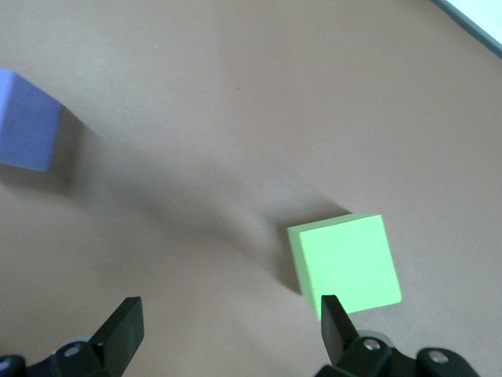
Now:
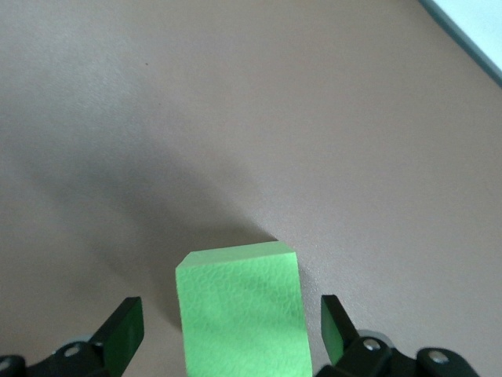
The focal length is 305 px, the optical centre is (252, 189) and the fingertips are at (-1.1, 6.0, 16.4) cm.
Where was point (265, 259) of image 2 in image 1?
[358, 221]
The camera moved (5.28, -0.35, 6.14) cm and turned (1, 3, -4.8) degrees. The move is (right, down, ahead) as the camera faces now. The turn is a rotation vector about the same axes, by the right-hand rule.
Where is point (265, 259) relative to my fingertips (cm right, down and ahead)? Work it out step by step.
In image 1: (358, 221)
Lens distortion: small
Without the rotation = (358, 221) rotated by (-1, -3, 4.8) degrees = (337, 234)
Disparity in x = 337 - 265 = 72 px
Pixels from centre = 337 - 252 = 85 px
Depth = (focal length * move right - pixels from centre * move ahead) / disparity = (305 * 5.28 - 85 * 6.14) / 72 = (1610.4 - 521.9) / 72 = 1088.5 / 72 = 15.1 cm
Right of the camera = (x - centre x) * depth / focal length = (265 - 252) * 15.1 / 305 = 0.6 cm
Down from the camera = (y - centre y) * depth / focal length = (259 - 189) * 15.1 / 305 = 3.5 cm
From the fingertips = (right, down, depth) - fingertips = (0.6, 3.5, 15.1) - (-1.1, 6.0, 16.4) = (1.7, -2.5, -1.3) cm
If I closed now, would that point be between the fingertips? no
